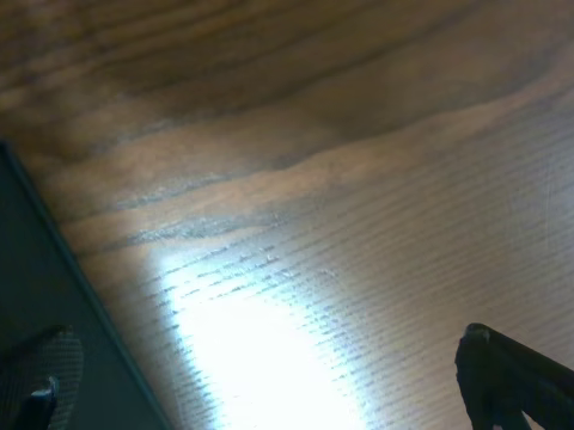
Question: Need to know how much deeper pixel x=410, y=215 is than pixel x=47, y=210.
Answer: roughly 0.030 m

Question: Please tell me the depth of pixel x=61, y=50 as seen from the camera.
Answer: roughly 0.131 m

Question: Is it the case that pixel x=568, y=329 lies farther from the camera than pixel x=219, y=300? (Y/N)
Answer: Y

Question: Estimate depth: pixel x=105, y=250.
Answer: roughly 0.150 m

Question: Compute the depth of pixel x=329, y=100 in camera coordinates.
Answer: roughly 0.154 m

